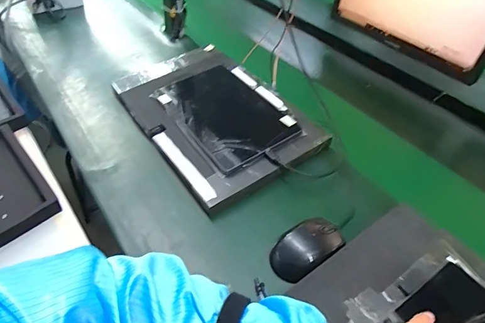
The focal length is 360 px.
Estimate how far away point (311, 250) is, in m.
0.477
